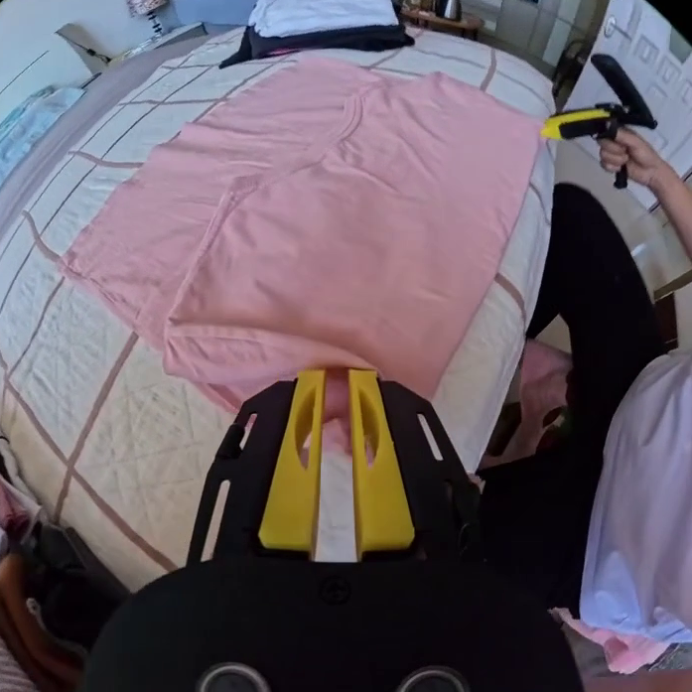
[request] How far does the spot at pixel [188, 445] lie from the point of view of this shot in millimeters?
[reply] 196 mm
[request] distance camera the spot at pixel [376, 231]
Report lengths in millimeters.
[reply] 245 mm
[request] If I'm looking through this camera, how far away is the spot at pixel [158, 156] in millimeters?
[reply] 313 mm
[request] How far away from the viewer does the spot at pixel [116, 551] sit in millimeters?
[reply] 160 mm
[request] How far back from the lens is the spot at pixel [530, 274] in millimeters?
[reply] 287 mm
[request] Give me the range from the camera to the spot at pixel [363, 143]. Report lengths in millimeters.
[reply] 285 mm
